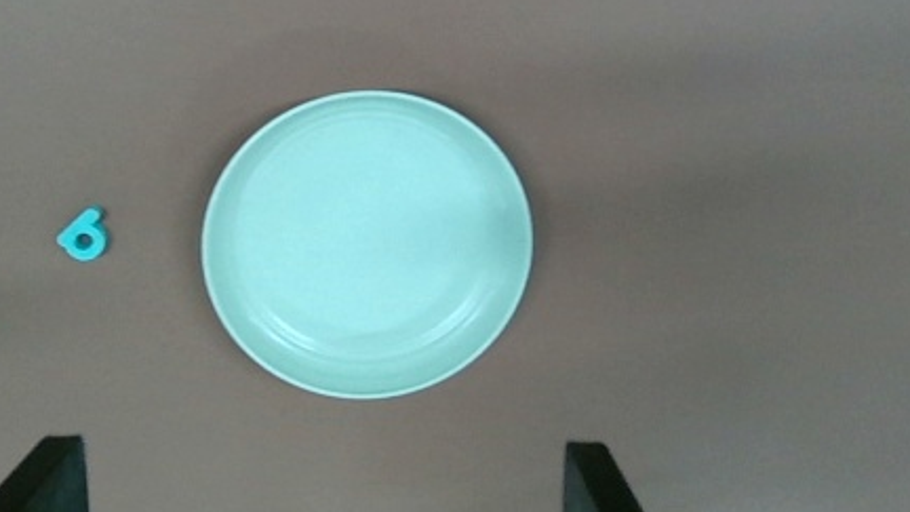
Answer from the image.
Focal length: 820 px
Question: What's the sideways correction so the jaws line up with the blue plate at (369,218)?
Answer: 0.4 centimetres to the right

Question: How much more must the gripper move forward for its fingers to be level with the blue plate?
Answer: 34.3 centimetres

